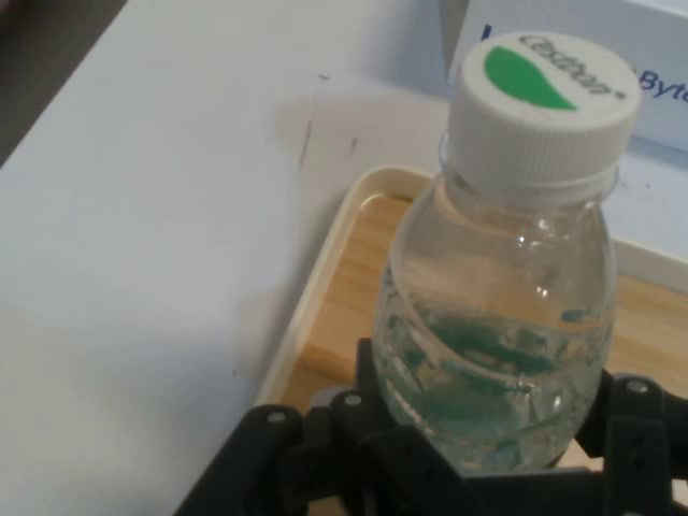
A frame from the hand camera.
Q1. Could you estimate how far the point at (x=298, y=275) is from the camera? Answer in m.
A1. Close to 0.292 m.

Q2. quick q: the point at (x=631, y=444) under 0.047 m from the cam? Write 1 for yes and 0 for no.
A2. 0

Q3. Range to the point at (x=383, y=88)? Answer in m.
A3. Looks like 0.339 m.

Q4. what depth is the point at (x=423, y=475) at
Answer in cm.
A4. Close to 10.1 cm.

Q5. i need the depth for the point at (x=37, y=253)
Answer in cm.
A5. 29.2 cm from the camera.

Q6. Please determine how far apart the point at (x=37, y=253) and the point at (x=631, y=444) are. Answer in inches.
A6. The distance is about 10.2 in.

